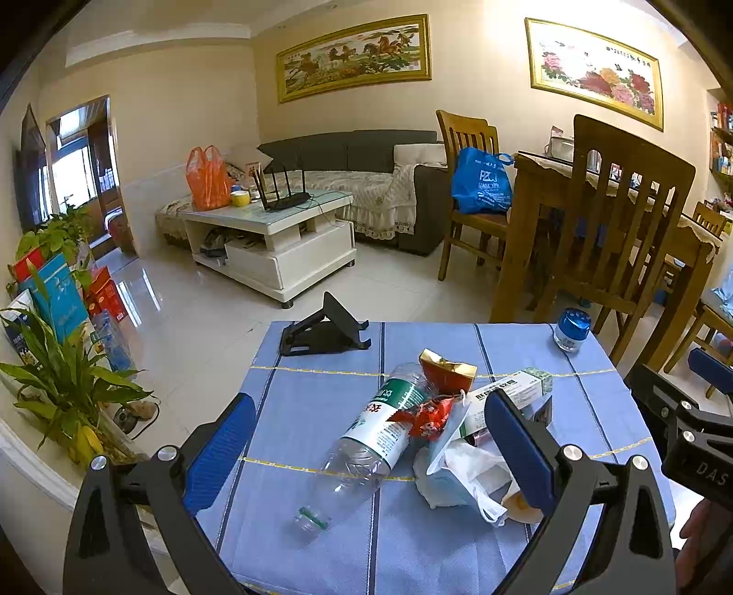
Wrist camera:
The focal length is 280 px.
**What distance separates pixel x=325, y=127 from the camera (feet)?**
8.2

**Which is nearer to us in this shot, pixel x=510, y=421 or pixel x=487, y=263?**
pixel x=510, y=421

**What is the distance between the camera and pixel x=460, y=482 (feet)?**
0.7

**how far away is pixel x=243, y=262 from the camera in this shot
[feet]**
4.6

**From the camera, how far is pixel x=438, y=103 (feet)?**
6.0

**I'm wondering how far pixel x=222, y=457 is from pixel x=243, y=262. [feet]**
4.9

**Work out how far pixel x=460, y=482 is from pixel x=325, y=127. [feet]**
10.4

